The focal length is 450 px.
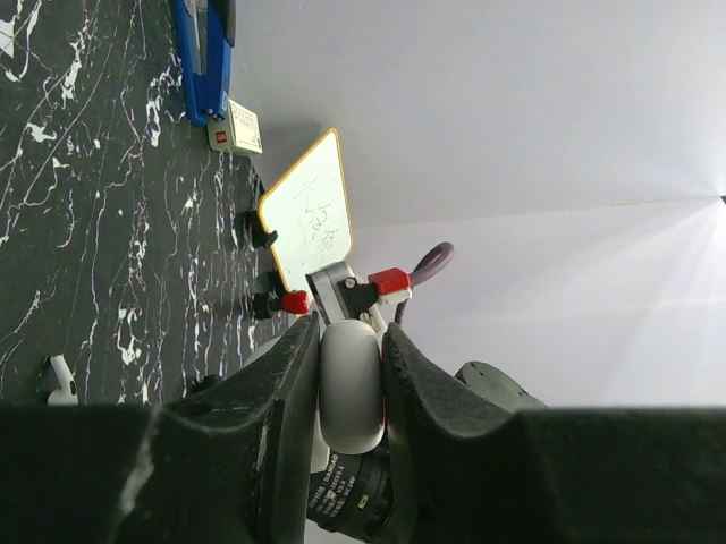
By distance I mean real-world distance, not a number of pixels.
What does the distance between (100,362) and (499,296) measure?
77.5cm

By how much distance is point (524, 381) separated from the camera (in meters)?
0.823

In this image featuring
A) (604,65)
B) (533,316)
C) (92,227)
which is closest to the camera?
(92,227)

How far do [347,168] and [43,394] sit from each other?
26.02 inches

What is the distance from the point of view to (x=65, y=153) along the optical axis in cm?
26.8

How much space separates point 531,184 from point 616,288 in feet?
0.889

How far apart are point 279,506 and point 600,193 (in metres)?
1.027

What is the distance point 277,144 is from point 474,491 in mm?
760

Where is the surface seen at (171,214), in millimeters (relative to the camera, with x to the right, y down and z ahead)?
(-169, -56, 409)

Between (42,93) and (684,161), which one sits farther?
(684,161)

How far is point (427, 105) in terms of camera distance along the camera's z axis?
0.693 meters

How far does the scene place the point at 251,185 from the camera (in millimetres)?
702

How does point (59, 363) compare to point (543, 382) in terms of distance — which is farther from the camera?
point (543, 382)

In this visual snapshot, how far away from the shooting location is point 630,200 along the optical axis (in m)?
0.956

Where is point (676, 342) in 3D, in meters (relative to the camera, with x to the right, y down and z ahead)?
(0.608, 0.128, 0.830)

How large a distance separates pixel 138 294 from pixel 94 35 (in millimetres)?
188

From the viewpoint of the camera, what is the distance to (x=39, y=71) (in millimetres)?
253

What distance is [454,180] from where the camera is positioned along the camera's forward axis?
34.28 inches

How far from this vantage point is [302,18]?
54.4 centimetres

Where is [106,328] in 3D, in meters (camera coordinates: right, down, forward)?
(-0.164, 0.035, 0.291)

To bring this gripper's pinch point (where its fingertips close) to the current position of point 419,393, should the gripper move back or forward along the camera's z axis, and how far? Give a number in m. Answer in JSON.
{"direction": "back", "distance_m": 0.064}

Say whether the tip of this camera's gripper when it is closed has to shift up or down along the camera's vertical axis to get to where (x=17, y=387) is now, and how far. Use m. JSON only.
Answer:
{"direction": "down", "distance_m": 0.036}

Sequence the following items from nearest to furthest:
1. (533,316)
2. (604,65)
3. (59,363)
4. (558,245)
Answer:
1. (59,363)
2. (604,65)
3. (533,316)
4. (558,245)

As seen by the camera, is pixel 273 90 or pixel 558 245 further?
pixel 558 245

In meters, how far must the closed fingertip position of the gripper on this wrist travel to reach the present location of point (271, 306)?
0.518

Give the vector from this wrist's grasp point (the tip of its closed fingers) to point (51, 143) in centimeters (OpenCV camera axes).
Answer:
(-17.6, -9.6, 10.8)

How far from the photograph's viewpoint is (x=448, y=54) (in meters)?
0.607
